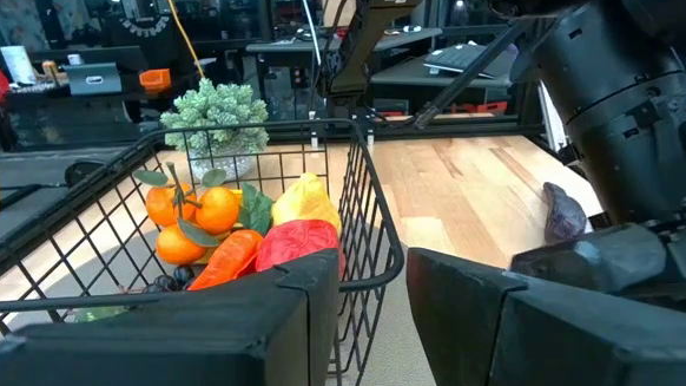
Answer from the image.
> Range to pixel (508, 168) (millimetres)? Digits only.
592
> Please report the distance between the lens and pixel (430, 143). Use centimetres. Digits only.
69.2
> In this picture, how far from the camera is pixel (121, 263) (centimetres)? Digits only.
40.8
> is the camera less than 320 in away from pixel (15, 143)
yes
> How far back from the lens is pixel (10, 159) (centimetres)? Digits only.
355.2
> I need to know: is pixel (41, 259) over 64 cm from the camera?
no
